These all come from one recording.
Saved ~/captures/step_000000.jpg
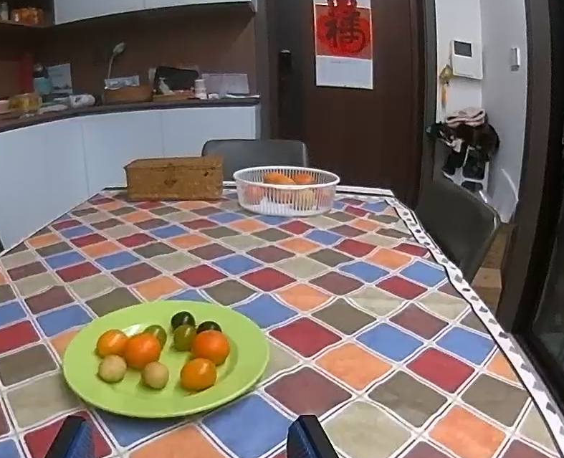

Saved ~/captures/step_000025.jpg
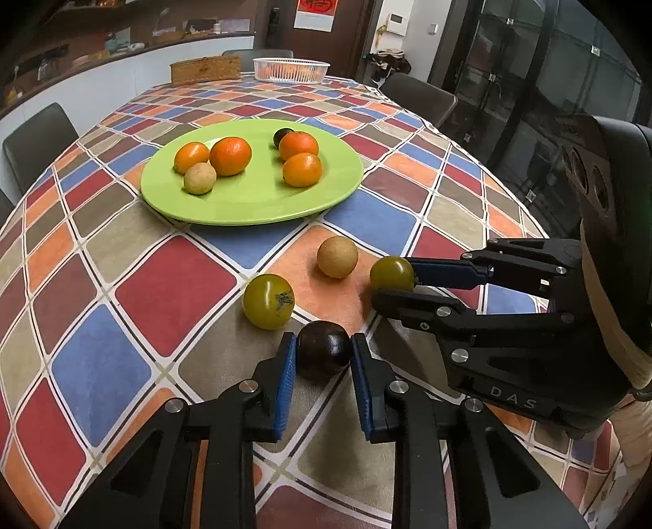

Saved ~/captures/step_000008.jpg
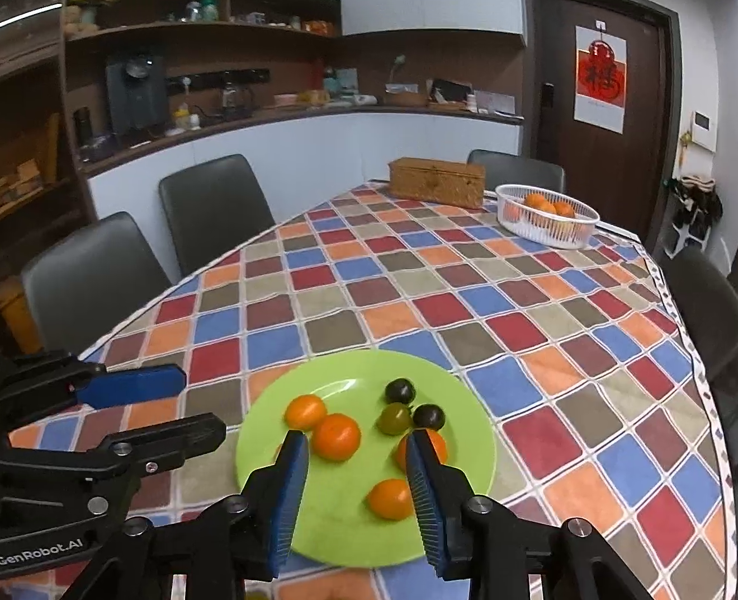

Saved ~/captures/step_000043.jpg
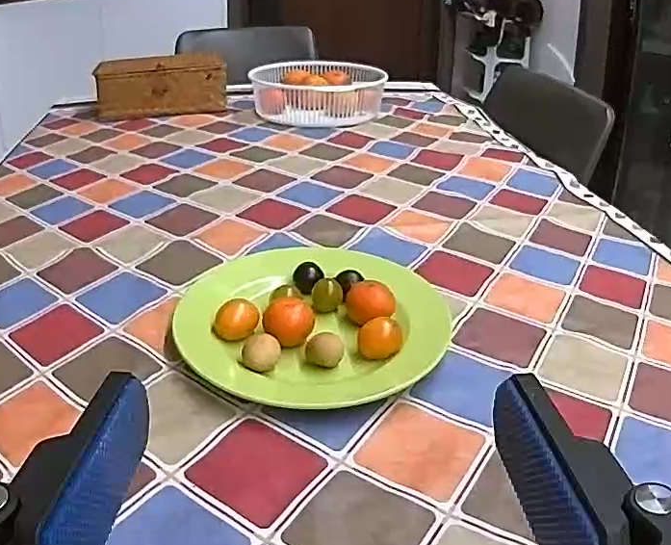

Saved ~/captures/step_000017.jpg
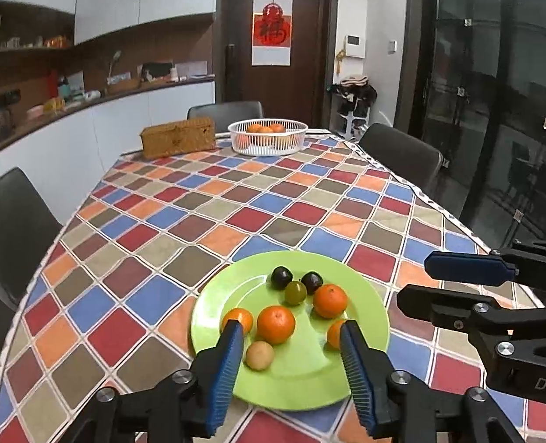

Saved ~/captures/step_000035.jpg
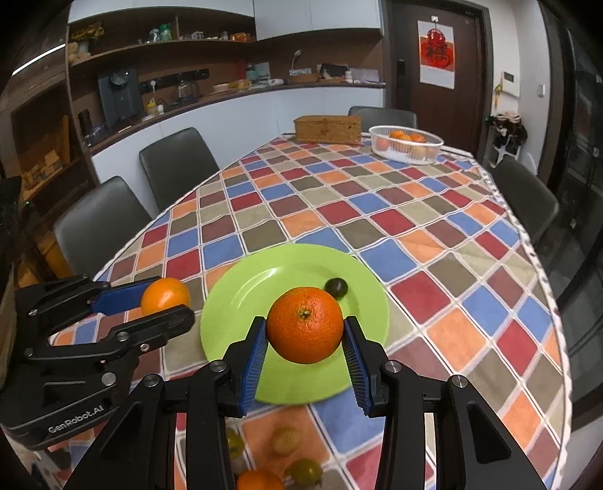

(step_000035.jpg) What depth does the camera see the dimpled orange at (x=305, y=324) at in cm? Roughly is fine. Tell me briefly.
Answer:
Looks like 11 cm.
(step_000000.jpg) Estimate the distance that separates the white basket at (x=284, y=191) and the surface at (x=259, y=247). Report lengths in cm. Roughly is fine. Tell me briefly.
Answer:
roughly 21 cm
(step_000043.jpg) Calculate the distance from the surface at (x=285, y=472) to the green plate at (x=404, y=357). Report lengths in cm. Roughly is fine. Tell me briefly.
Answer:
I get 13 cm.
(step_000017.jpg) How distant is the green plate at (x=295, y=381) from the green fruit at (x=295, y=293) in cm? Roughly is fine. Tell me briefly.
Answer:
Just about 11 cm.
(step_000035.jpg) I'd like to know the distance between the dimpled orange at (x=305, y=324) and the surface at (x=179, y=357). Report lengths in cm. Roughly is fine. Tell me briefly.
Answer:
It's about 22 cm.
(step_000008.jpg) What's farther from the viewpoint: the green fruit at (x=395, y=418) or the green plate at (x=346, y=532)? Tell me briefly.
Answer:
The green fruit is deeper.
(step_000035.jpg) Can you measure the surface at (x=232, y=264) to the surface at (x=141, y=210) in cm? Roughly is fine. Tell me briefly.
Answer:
~66 cm
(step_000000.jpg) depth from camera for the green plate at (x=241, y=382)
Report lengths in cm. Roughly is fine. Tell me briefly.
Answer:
Depth: 40 cm.
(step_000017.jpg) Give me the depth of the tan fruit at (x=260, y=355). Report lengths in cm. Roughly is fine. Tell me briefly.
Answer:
I'd say 23 cm.
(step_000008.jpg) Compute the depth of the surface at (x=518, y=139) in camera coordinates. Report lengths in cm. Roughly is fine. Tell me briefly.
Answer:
The camera is 156 cm from the surface at (x=518, y=139).
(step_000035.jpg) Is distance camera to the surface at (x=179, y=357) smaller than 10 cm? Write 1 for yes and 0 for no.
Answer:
0
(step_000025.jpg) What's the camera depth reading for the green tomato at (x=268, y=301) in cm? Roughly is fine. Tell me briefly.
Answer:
Depth: 12 cm.
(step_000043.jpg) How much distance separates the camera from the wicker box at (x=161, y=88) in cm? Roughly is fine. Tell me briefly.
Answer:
Around 104 cm.
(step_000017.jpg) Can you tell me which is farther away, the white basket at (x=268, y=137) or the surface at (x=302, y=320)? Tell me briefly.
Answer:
The more distant is the white basket at (x=268, y=137).
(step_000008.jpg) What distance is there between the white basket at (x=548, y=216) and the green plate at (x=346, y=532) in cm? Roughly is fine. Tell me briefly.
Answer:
About 65 cm, straight-line.
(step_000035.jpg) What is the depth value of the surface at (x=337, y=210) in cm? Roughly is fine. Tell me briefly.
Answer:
Approximately 44 cm.
